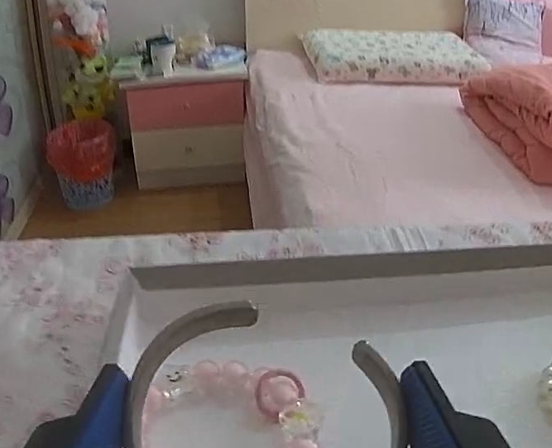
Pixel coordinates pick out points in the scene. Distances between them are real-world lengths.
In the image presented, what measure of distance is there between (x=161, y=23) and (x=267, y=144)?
0.980 m

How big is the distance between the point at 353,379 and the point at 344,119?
1.224 m

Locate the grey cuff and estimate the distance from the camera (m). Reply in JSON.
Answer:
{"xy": [270, 436], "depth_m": 0.199}

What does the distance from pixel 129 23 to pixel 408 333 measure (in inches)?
79.28

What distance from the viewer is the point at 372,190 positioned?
1037 mm

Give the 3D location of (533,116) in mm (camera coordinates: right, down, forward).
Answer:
(618, -263, 1096)

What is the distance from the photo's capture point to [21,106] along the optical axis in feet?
5.740

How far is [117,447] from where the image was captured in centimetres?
9.8

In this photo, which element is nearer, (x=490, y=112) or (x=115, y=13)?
(x=490, y=112)

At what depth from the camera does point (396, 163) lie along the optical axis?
45.36 inches

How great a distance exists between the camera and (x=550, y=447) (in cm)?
18.6

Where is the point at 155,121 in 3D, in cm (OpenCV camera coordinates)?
(-44.2, -37.8, 181.1)

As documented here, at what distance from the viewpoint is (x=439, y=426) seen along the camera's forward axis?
90mm

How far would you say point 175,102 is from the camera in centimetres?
178.0

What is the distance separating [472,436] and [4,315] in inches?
10.56

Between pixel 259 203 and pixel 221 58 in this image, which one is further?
pixel 221 58

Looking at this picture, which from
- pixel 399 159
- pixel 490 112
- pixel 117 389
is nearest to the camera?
pixel 117 389

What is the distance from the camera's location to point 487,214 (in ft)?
3.180
